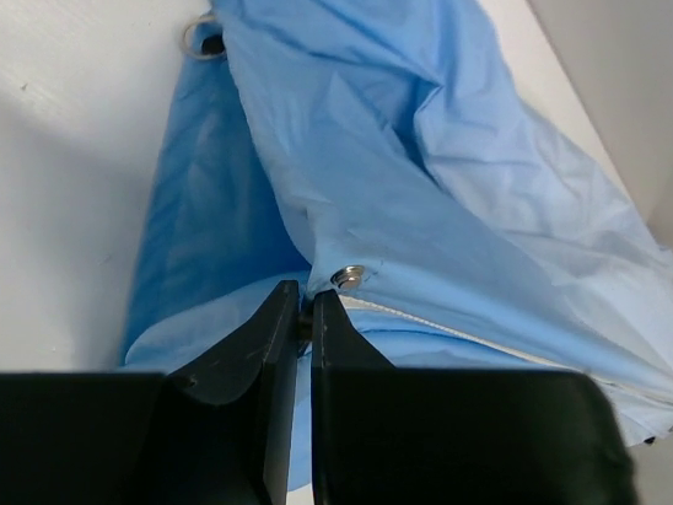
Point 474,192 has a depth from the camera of 43.5 centimeters.
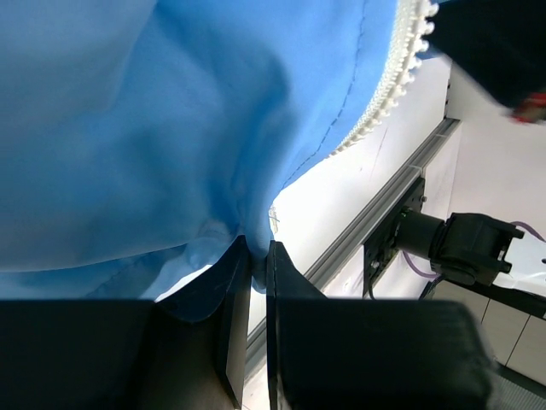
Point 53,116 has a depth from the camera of 13.3 centimeters.
